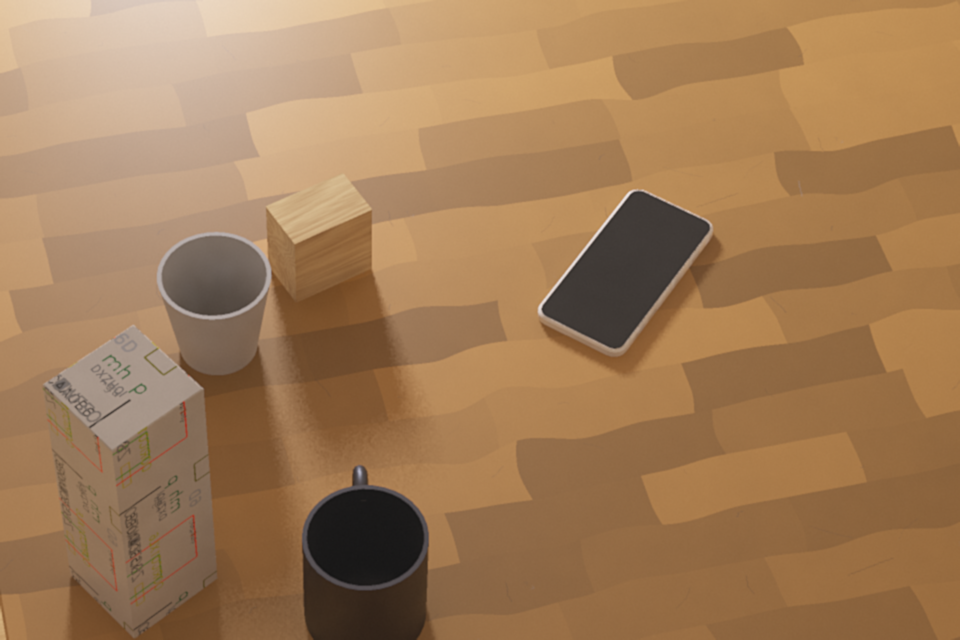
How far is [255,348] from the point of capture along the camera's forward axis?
192.0 cm

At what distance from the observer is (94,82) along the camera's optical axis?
2093 millimetres

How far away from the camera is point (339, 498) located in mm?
1751

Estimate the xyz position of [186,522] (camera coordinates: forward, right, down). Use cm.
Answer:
(172.9, -18.9, 13.0)

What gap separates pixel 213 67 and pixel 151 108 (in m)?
0.064

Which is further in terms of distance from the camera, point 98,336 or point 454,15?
point 454,15

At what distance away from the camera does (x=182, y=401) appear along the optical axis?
64.45 inches

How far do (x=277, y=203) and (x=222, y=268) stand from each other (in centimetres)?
6.3

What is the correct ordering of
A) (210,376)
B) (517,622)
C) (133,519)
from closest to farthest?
(133,519)
(517,622)
(210,376)

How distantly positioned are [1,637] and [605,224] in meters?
1.127

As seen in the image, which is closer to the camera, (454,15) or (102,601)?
(102,601)

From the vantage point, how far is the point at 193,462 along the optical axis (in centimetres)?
168.9

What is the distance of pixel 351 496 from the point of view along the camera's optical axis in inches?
69.09

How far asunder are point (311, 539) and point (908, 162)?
23.79 inches

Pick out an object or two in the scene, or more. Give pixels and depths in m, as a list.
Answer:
- mug [365, 554]: 1.809 m
- box [133, 479]: 1.649 m

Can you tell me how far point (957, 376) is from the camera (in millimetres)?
1939

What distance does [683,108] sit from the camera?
2.098 meters

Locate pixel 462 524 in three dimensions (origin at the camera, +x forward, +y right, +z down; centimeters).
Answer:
(184.2, -1.2, 14.0)
